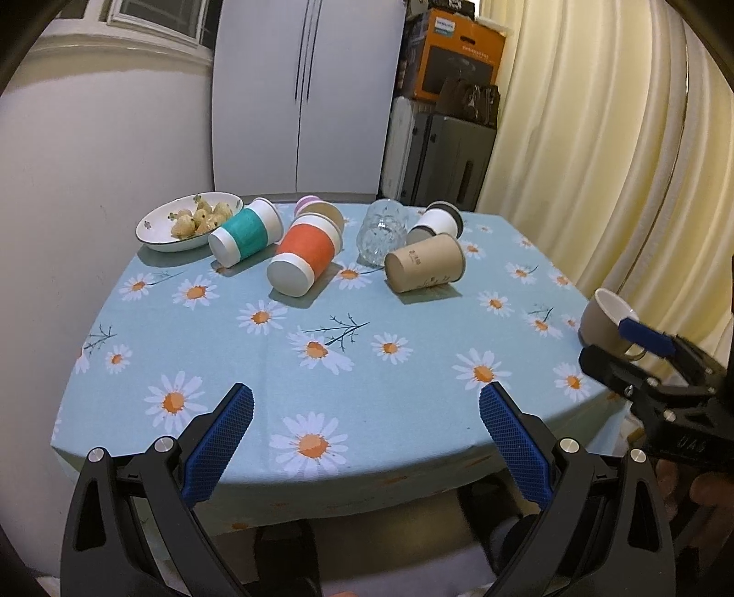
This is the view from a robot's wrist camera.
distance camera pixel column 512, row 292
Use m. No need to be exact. 0.40 meters
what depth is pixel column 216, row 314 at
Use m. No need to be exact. 0.29 meters
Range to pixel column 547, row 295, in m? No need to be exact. 0.41 meters
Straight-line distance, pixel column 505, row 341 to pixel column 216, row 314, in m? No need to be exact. 0.34 meters
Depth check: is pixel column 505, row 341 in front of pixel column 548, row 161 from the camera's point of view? yep
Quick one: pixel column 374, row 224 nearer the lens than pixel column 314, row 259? nope
